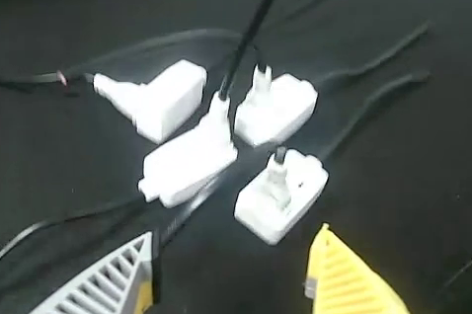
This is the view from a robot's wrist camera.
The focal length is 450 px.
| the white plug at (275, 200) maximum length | 55 millimeters |
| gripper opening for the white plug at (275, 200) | 32 millimeters |
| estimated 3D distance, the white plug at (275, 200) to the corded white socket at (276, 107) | 60 millimeters |
